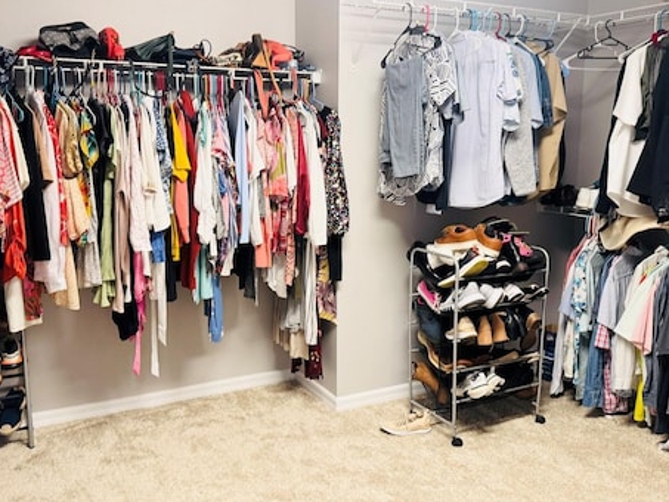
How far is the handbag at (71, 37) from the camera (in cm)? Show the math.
Opposite edges: (37, 40), (97, 40)
True span ~ 25.7 cm
Span in pixels = 97 - 37 = 60 px
Focal length ~ 690 px
Distance = focal length * true span / span in pixels = 690 * 25.7 / 60 = 295.6 cm
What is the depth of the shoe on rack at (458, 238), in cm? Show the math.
Opposite edges: (434, 241), (476, 239)
True span ~ 20.2 cm
Span in pixels = sqrt((476 - 434)**2 + (241 - 239)**2) = 42 px
Distance = focal length * true span / span in pixels = 690 * 20.2 / 42 = 331.9 cm
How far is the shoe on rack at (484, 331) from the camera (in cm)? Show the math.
Opposite edges: (485, 315), (484, 346)
True span ~ 14.4 cm
Span in pixels = sqrt((485 - 484)**2 + (346 - 315)**2) = 31 px
Distance = focal length * true span / span in pixels = 690 * 14.4 / 31 = 320.5 cm
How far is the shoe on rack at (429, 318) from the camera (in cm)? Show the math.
Opposite edges: (420, 298), (429, 341)
True span ~ 20.8 cm
Span in pixels = sqrt((429 - 420)**2 + (341 - 298)**2) = 44 px
Distance = focal length * true span / span in pixels = 690 * 20.8 / 44 = 326.2 cm
